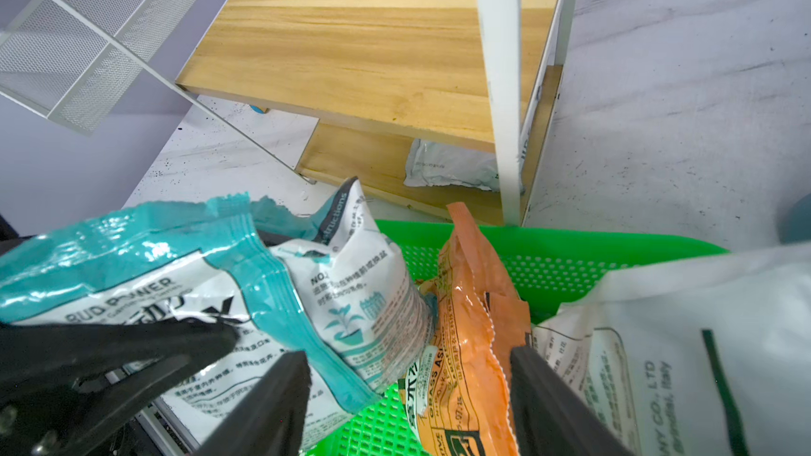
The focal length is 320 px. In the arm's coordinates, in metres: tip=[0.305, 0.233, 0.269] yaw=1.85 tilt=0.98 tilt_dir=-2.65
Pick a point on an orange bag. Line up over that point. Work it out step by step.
Orange bag: pixel (472, 349)
Where the gripper would land: (459, 365)
Error right in the image ≈ 0.007 m
Error up in the image ≈ 0.007 m
Image right, in the arm's axes = (cos(yaw), sin(yaw)) = (cos(1.85), sin(1.85)) = (-0.276, 0.961)
Image up, in the arm's axes = (-sin(yaw), cos(yaw)) = (-0.961, -0.276)
Move = error right · image right + error up · image up = 0.007 · (-0.276, 0.961) + 0.007 · (-0.961, -0.276) = (-0.009, 0.005) m
Goal = tip + move = (0.305, 0.233) + (-0.009, 0.005) = (0.296, 0.238) m
Length of the move = √((-0.009)² + 0.005²) = 0.010 m
Already lined up (within 0.02 m)? 0.010 < 0.02, so yes
